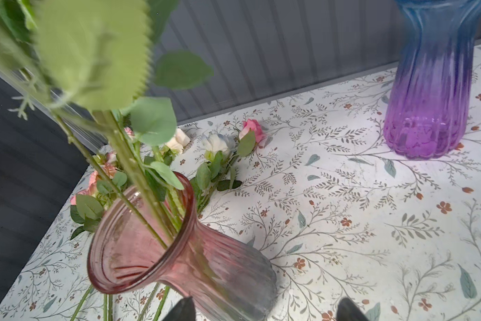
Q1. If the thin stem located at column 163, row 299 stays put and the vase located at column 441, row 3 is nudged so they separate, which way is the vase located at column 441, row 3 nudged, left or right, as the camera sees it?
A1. right

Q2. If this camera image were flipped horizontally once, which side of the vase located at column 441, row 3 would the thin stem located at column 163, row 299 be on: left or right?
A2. right

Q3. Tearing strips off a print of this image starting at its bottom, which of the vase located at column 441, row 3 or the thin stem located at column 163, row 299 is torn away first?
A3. the thin stem

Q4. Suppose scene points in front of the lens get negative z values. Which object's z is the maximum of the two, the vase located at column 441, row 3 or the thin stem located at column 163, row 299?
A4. the vase

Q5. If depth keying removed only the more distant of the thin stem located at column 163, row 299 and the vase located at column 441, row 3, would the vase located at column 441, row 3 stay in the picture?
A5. yes

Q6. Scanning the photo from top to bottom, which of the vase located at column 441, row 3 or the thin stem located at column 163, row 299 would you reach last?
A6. the thin stem

